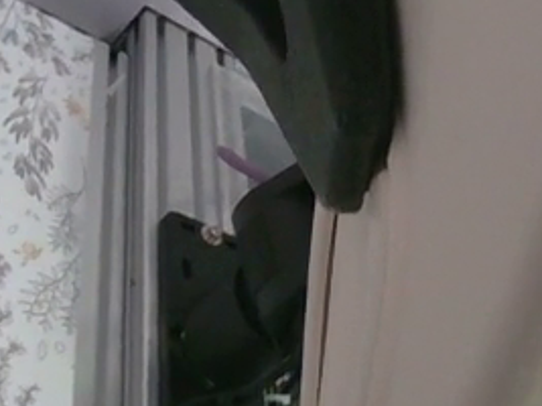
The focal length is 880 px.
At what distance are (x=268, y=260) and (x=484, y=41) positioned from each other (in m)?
0.389

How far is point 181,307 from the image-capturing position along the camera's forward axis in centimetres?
51.7

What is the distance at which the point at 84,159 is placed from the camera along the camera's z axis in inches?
22.44

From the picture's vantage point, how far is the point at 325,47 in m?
0.076

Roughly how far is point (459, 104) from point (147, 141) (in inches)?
22.23

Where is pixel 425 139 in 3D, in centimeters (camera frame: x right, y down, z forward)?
(1.2, -0.5, 6.6)

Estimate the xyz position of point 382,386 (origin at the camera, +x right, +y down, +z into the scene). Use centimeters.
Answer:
(0.9, 1.5, 7.2)

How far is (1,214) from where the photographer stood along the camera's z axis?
0.499 m

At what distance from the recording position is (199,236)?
0.573m

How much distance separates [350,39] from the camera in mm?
74

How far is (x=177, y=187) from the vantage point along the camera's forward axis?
604 mm

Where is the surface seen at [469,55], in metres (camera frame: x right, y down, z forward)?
(0.013, -0.010, 0.058)

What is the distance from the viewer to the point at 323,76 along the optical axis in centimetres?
7.7

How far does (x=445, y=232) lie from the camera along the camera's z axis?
6.1 centimetres

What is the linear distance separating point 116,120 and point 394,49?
55.9 cm
